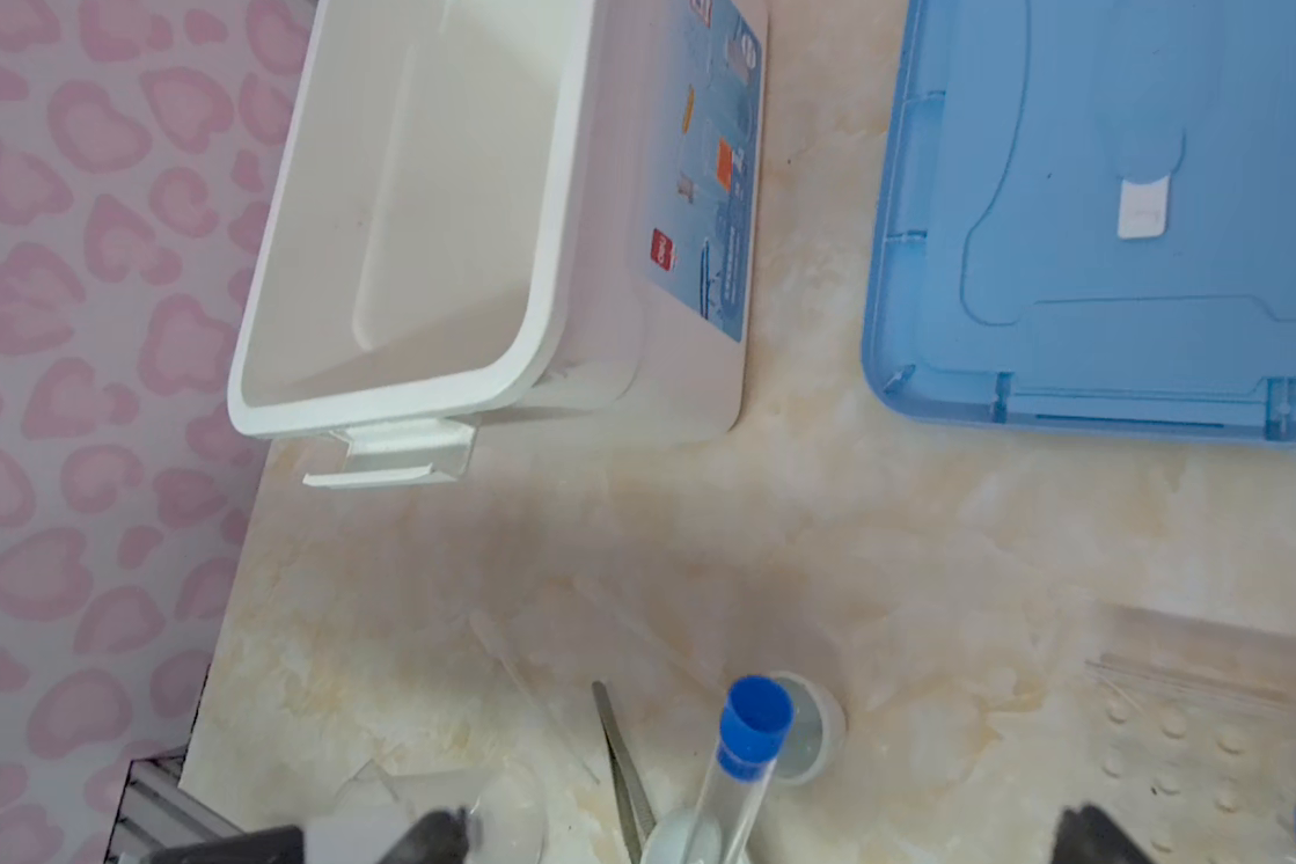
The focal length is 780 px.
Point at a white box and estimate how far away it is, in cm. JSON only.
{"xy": [468, 108], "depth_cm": 52.5}
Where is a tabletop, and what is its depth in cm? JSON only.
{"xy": [972, 531], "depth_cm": 35.5}
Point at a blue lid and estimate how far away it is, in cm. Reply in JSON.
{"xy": [1203, 108], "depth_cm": 33.9}
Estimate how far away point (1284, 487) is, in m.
0.296
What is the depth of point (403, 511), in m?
0.584
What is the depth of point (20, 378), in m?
0.642
